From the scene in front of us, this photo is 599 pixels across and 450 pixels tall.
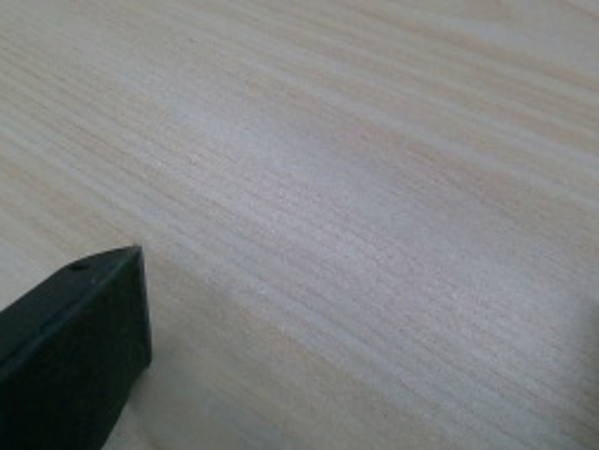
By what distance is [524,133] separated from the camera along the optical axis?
11.7cm

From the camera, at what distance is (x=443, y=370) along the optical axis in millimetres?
96

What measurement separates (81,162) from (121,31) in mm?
41

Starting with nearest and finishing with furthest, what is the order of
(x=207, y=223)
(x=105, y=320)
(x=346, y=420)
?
1. (x=105, y=320)
2. (x=346, y=420)
3. (x=207, y=223)

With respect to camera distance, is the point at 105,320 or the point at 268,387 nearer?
the point at 105,320

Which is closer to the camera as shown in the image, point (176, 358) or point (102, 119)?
point (176, 358)

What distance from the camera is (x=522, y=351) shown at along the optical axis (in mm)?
96

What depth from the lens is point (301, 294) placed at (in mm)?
105

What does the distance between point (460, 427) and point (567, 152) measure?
67 millimetres

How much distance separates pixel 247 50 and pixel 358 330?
0.257ft

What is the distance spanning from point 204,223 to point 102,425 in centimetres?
4.9

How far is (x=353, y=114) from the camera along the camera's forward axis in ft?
0.41

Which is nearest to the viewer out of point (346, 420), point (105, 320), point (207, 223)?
point (105, 320)

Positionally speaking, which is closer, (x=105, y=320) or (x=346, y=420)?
(x=105, y=320)

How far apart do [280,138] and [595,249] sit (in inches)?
2.91

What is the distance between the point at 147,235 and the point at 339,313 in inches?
1.77

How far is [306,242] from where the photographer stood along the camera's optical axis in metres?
0.11

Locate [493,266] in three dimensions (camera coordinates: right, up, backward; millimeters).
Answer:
(41, -9, -104)

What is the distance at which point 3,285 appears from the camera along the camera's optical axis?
0.366ft

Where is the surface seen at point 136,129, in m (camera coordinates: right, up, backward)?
(-0.039, 0.023, -0.127)

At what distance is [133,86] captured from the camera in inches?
5.23

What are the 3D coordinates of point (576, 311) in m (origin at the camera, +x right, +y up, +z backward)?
(0.056, -0.017, -0.098)

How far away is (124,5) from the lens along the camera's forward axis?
146 mm
